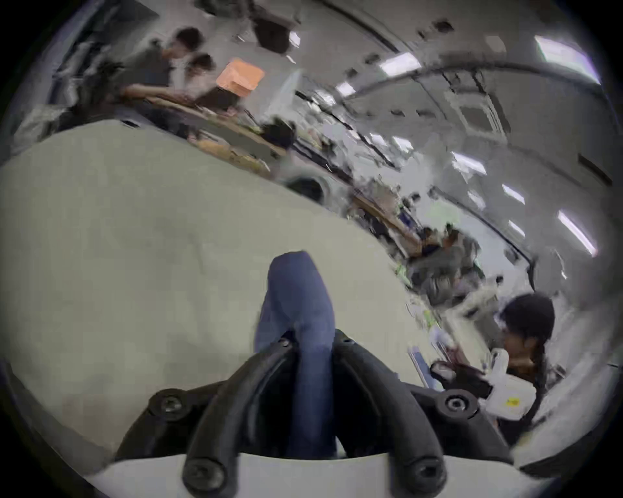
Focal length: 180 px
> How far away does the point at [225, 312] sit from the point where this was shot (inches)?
Looks like 10 inches.
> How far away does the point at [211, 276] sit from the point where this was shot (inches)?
Looks like 12 inches.
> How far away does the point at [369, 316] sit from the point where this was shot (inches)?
Looks like 19 inches.
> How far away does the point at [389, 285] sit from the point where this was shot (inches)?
Looks like 30 inches.
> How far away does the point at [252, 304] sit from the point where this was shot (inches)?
Looks like 12 inches.
